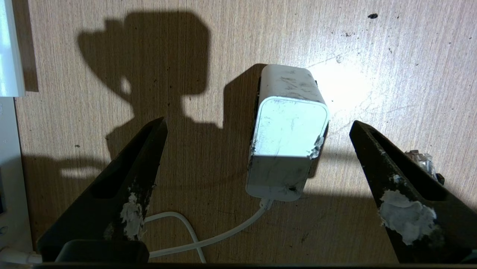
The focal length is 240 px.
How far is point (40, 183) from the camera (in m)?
0.19
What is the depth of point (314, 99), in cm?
10.7
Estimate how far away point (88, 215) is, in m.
0.07
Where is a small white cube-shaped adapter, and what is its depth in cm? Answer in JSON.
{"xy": [293, 113], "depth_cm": 10.6}
